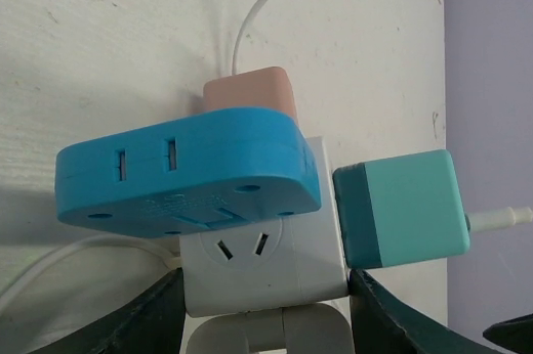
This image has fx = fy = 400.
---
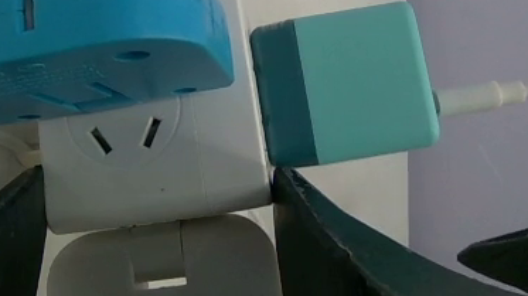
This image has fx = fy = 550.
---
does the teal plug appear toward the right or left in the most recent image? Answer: Right.
